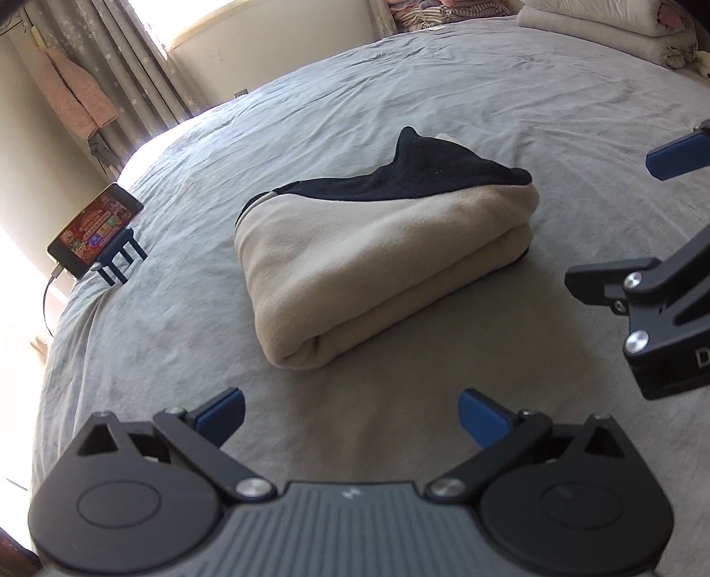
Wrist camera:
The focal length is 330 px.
> Which one is closer to the lens, the point at <215, 76> or the point at <383, 104>, in this image?
point at <383, 104>
> Depth order question: does the point at <203, 94> come after the point at <310, 220> going away from the camera?
yep
> What distance separates the point at <546, 184> from the camera (m)?
0.234
